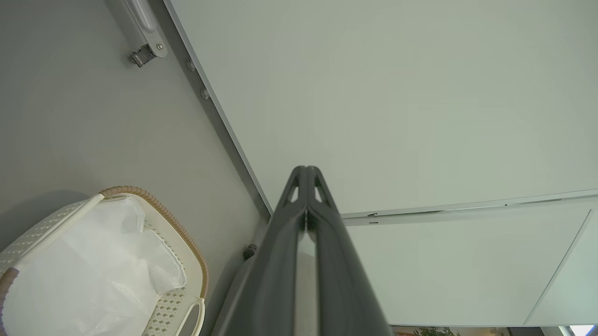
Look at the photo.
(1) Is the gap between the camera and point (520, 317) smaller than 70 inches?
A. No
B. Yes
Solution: B.
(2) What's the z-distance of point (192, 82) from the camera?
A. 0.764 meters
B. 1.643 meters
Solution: A.
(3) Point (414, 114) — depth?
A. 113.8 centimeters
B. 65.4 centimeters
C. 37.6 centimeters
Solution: B.
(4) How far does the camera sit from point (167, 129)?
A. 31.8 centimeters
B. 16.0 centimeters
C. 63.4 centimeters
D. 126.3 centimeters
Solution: C.
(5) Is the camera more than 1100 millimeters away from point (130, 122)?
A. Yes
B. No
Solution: B.
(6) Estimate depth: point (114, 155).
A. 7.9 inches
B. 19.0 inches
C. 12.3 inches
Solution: B.
